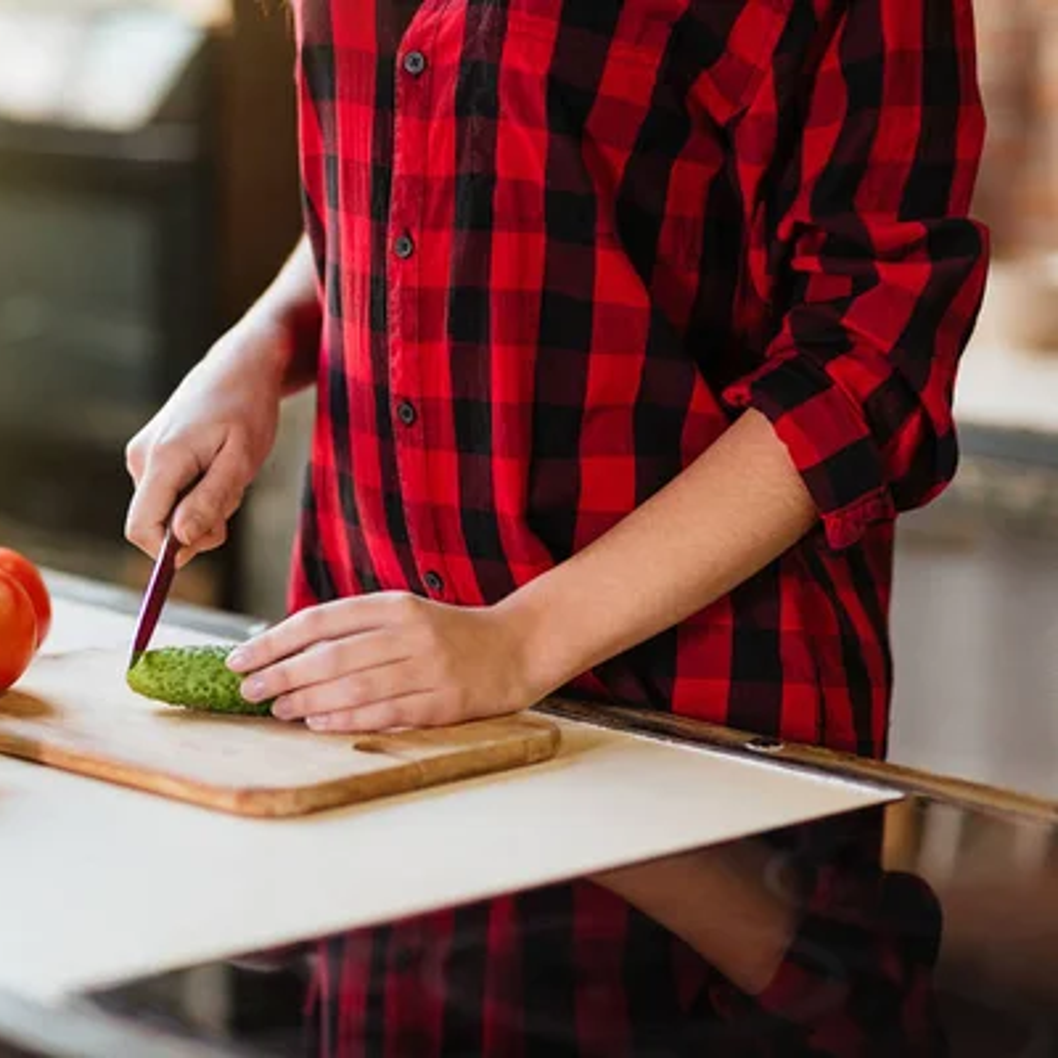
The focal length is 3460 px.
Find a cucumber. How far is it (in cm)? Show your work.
Location: (194, 681)
Edges: (133, 665), (271, 702)
Size in pixels = sqrt((271 - 133)^2 + (702 - 665)^2) = 143 px
Real size ≈ 7.4 cm
Depth = focal length * real size / size in pixels = 3460 * 7.4 / 143 = 179.0 cm
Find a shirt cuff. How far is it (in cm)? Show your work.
Location: (821, 443)
Edges: (771, 361), (874, 525)
Size in pixels = sqrt((874 - 771)^2 + (525 - 361)^2) = 194 px
Real size ≈ 10.2 cm
Depth = focal length * real size / size in pixels = 3460 * 10.2 / 194 = 181.9 cm
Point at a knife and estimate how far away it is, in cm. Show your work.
Location: (154, 593)
Edges: (130, 667), (175, 519)
Size in pixels = sqrt((175 - 130)^2 + (667 - 519)^2) = 155 px
Real size ≈ 8.7 cm
Depth = focal length * real size / size in pixels = 3460 * 8.7 / 155 = 194.2 cm
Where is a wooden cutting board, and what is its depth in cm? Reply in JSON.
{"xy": [234, 747], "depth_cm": 174.8}
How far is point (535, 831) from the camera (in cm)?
166.2
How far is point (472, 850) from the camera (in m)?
1.632
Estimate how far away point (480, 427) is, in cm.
195.4
